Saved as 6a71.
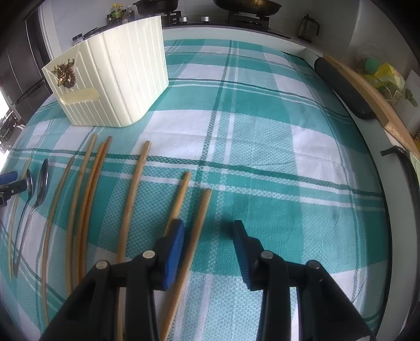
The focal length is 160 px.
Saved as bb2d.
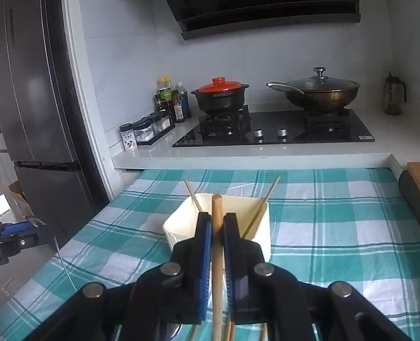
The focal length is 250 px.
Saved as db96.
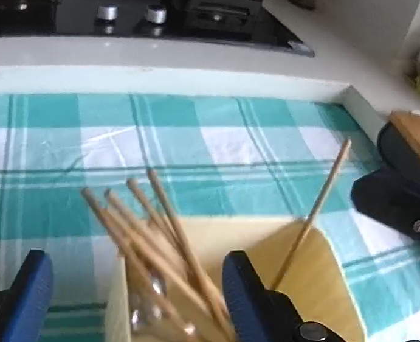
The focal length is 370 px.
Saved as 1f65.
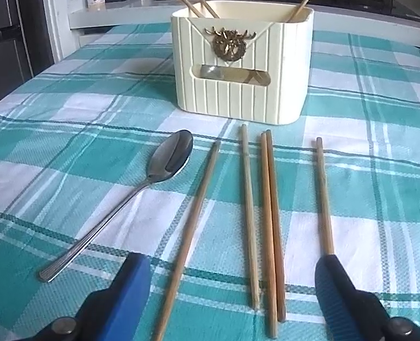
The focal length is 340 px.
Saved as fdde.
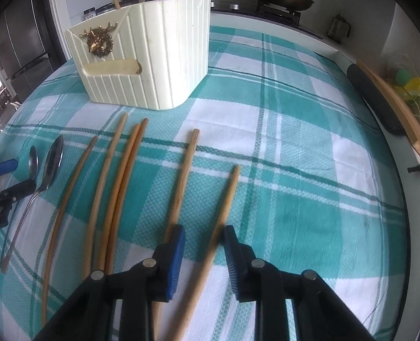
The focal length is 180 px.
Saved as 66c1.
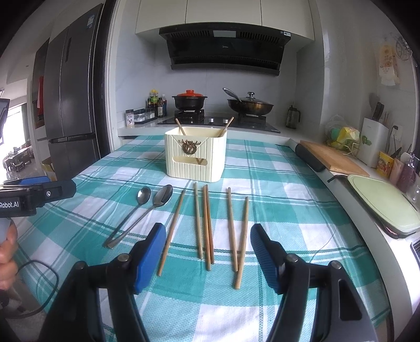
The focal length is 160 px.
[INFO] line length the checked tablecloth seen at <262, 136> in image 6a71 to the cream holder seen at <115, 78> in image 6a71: 6.8 in
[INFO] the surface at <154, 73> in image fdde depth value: 5.7 in
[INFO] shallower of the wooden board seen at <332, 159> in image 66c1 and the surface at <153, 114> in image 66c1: the wooden board seen at <332, 159> in image 66c1
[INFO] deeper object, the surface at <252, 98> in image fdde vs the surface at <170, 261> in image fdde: the surface at <252, 98> in image fdde
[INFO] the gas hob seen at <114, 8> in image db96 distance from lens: 22.9 in
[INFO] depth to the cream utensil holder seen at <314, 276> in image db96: 11.0 in
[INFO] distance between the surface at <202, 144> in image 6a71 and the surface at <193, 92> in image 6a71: 4.2 in
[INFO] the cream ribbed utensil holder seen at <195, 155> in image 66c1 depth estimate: 16.2 in
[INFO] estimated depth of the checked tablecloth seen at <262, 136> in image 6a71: 6.7 in
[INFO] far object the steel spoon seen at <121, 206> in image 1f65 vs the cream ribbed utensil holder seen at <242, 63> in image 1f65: the cream ribbed utensil holder
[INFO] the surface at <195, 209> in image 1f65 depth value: 11.2 in
